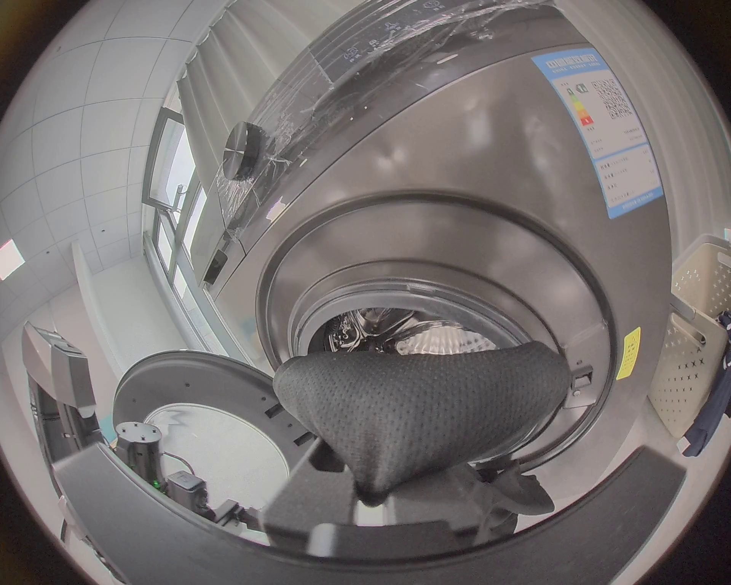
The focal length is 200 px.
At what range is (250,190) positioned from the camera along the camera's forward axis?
167 millimetres

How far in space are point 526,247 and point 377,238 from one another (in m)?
0.109

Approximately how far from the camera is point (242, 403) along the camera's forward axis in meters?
0.267

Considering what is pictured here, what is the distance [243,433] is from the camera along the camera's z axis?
254 mm

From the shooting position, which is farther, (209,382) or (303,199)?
(209,382)

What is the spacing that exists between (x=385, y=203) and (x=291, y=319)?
0.190 meters

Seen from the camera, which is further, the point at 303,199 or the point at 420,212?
the point at 303,199

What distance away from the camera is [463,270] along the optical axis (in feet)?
0.451

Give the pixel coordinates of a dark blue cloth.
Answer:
[716,411]

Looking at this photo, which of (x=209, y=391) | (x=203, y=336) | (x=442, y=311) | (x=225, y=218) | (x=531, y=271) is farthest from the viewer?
(x=203, y=336)

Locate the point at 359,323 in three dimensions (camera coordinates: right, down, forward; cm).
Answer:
(-1.8, 9.7, 61.1)

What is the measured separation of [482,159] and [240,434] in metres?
0.453

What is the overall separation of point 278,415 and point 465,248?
362 millimetres

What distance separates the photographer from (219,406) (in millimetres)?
251

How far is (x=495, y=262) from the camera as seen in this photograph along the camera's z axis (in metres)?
0.122

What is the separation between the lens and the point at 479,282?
13.5cm

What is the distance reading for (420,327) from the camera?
51.0 cm

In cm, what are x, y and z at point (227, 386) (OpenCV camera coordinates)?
(-22.4, 15.3, 26.1)
